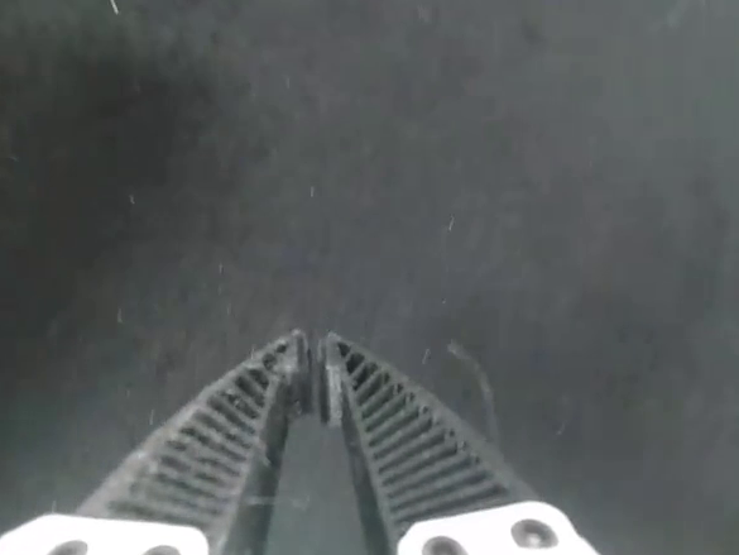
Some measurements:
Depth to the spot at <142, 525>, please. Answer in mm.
77mm
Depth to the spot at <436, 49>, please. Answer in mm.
252mm
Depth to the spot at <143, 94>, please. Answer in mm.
222mm
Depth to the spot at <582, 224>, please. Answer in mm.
252mm
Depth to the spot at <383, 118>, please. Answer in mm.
241mm
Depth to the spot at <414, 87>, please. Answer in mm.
247mm
